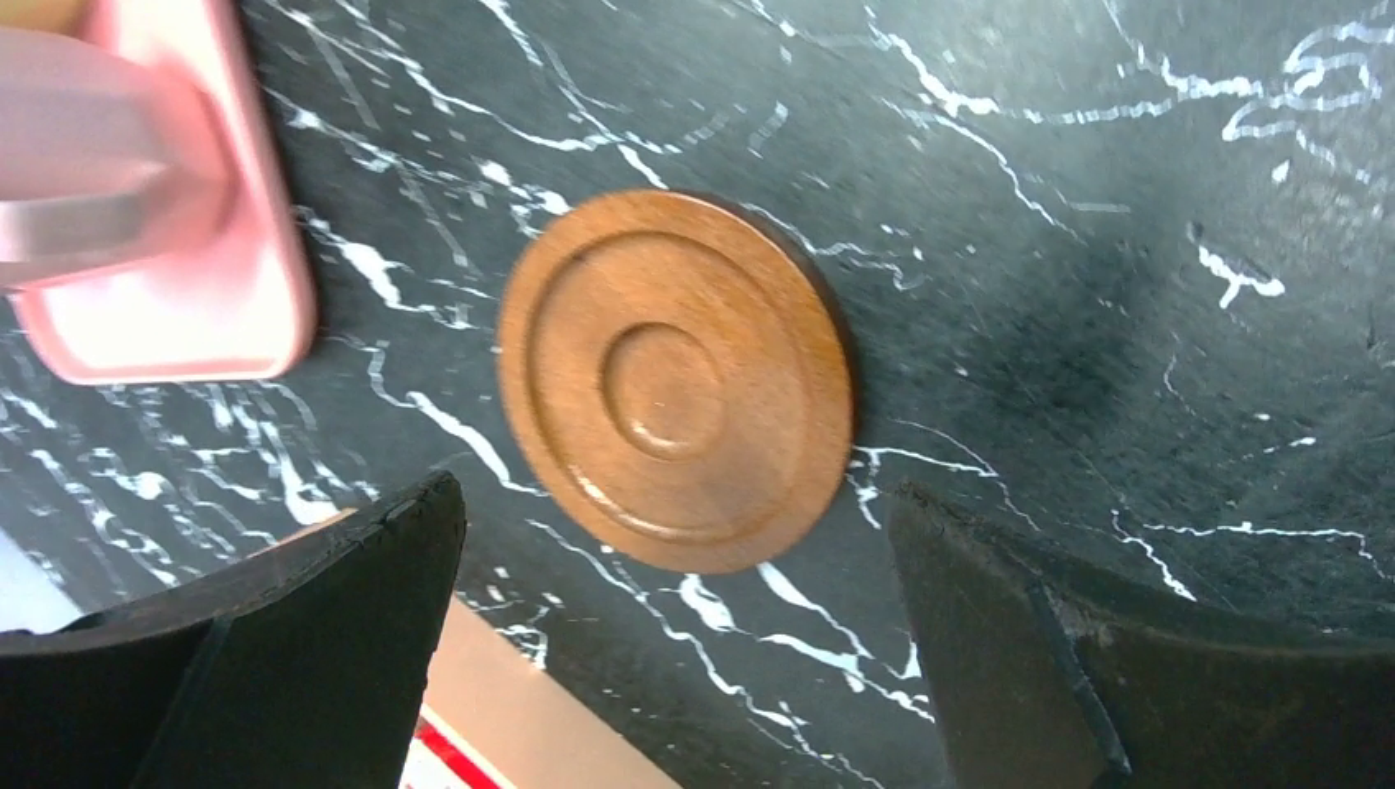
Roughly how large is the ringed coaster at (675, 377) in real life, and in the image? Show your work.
Physical size ≈ 10.7 cm
Edges: (676, 193), (676, 569)
Size in pixels = 569 - 193 = 376 px
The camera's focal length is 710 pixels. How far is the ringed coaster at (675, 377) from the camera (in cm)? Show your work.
Distance = focal length · physical size / size in pixels = 710 · 10.7 / 376 = 20.2 cm
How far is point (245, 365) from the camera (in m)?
0.287
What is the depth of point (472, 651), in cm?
26.7
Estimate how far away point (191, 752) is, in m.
0.066
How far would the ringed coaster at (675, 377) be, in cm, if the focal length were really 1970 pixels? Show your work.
Distance = focal length · physical size / size in pixels = 1970 · 10.7 / 376 = 56.1 cm
